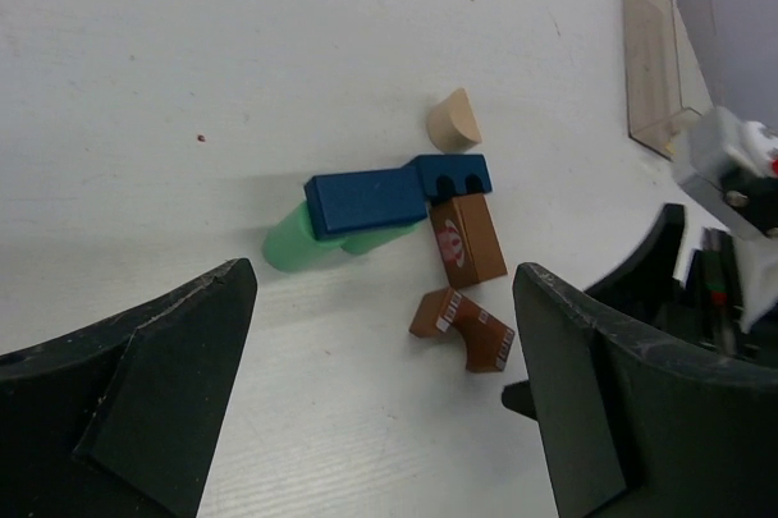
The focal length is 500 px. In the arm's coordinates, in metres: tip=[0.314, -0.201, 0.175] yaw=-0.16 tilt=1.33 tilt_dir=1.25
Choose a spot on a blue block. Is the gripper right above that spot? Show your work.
Blue block: pixel (365, 198)
Spot straight below the gripper: (239, 340)
Offset right in the picture ≈ 0.034 m
Offset up in the picture ≈ 0.062 m
Picture right, in the arm's axes = (cos(yaw), sin(yaw)) = (cos(-0.16), sin(-0.16)) = (0.987, -0.159)
Picture up, in the arm's axes = (-sin(yaw), cos(yaw)) = (0.159, 0.987)
Move = offset right · picture right + offset up · picture up = 0.034 · (0.987, -0.159) + 0.062 · (0.159, 0.987) = (0.043, 0.056) m
New position = tip + move = (0.314, -0.201) + (0.043, 0.056) = (0.357, -0.145) m
Distance to move = √(0.043² + 0.056²) = 0.071 m
Lined up (within 0.02 m)? 0.071 ≥ 0.02, so no
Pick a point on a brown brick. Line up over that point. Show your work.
Brown brick: pixel (466, 239)
Spot straight below the gripper: (239, 340)
Offset right in the picture ≈ 0.132 m
Offset up in the picture ≈ 0.073 m
Picture right, in the arm's axes = (cos(yaw), sin(yaw)) = (cos(-0.16), sin(-0.16)) = (0.987, -0.159)
Picture up, in the arm's axes = (-sin(yaw), cos(yaw)) = (0.159, 0.987)
Move = offset right · picture right + offset up · picture up = 0.132 · (0.987, -0.159) + 0.073 · (0.159, 0.987) = (0.142, 0.051) m
New position = tip + move = (0.314, -0.201) + (0.142, 0.051) = (0.456, -0.150) m
Distance to move = √(0.142² + 0.051²) = 0.151 m
Lined up before moving (within 0.02 m)? 0.151 ≥ 0.02, so no
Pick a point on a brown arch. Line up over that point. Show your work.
Brown arch: pixel (462, 329)
Spot straight below the gripper: (239, 340)
Offset right in the picture ≈ 0.144 m
Offset up in the picture ≈ 0.019 m
Picture right, in the arm's axes = (cos(yaw), sin(yaw)) = (cos(-0.16), sin(-0.16)) = (0.987, -0.159)
Picture up, in the arm's axes = (-sin(yaw), cos(yaw)) = (0.159, 0.987)
Move = offset right · picture right + offset up · picture up = 0.144 · (0.987, -0.159) + 0.019 · (0.159, 0.987) = (0.145, -0.004) m
New position = tip + move = (0.314, -0.201) + (0.145, -0.004) = (0.459, -0.205) m
Distance to move = √(0.145² + (-0.004)²) = 0.145 m
Lined up before moving (within 0.02 m)? 0.145 ≥ 0.02, so no
